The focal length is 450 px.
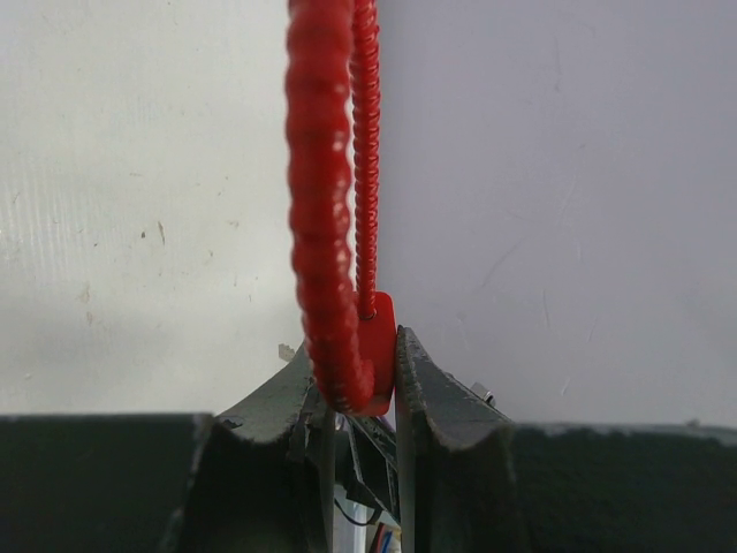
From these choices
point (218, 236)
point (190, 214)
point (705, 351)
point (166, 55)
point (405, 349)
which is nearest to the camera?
point (405, 349)

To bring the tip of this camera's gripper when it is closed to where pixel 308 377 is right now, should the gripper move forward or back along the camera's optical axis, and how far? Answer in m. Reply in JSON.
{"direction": "back", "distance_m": 0.052}

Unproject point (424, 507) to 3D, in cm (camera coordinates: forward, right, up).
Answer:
(6.4, 0.8, -3.3)

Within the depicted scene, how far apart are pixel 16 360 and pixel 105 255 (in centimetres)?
6.9

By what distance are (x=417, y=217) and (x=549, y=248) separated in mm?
220

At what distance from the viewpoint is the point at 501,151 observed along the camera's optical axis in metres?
0.718

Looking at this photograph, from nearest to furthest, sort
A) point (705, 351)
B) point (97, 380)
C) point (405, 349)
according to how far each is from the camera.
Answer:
1. point (405, 349)
2. point (97, 380)
3. point (705, 351)

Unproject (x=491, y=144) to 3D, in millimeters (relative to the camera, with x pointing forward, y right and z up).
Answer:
(721, 195, 218)

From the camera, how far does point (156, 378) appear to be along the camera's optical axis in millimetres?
297

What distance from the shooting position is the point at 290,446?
0.058 m

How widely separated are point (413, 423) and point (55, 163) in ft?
0.755

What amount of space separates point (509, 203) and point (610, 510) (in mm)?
742

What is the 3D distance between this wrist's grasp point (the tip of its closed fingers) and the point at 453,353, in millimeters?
664

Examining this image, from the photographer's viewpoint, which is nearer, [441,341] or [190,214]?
[190,214]

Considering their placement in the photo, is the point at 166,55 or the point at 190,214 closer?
the point at 166,55

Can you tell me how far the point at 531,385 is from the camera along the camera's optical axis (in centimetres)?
75.9

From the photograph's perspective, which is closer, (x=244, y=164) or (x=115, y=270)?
(x=115, y=270)

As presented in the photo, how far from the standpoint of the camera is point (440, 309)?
0.782 m

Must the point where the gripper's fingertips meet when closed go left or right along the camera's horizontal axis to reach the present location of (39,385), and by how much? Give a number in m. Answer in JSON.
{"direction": "left", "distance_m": 0.162}

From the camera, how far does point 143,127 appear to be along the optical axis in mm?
270

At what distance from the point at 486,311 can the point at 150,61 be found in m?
0.620

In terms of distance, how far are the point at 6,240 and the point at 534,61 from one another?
71.6 centimetres

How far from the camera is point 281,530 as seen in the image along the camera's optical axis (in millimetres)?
63

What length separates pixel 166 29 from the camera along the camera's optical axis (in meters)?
0.281

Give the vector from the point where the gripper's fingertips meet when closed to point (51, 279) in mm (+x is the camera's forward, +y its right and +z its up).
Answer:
(72, -157, 19)

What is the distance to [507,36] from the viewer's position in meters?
0.691

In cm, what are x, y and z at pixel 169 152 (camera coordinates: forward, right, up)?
(29.4, -13.1, 8.4)
